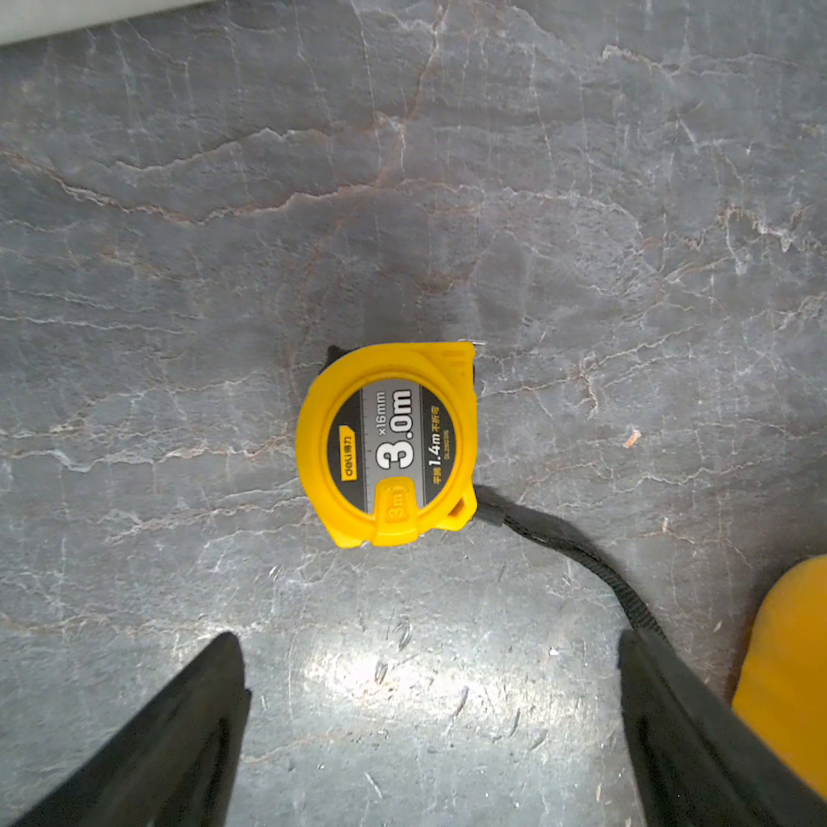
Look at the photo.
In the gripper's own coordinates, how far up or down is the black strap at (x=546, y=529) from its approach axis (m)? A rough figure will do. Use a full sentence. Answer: The up/down offset of the black strap at (x=546, y=529) from the tool axis, in gripper coordinates, is 0.04 meters down.
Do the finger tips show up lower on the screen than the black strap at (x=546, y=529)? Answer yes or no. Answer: Yes.
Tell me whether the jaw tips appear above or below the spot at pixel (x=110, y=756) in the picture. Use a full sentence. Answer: In the picture, the jaw tips are above the spot at pixel (x=110, y=756).
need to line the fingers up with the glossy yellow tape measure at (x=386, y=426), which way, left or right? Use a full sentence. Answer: With respect to the fingers, the glossy yellow tape measure at (x=386, y=426) is located on the left.
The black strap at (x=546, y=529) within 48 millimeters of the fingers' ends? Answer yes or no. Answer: No
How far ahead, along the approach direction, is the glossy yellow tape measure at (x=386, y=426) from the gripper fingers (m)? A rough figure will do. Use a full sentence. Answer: The forward distance from the fingertips along the approach axis to the glossy yellow tape measure at (x=386, y=426) is 0.06 meters.
